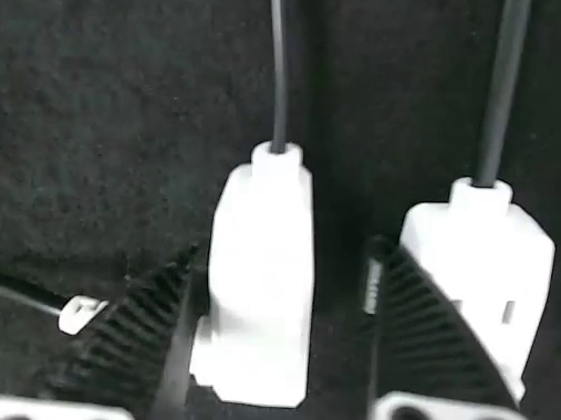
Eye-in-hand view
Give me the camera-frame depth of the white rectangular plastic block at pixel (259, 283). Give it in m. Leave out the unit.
0.104
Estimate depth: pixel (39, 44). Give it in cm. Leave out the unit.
10.5
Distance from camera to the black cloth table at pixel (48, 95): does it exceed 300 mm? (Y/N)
N.
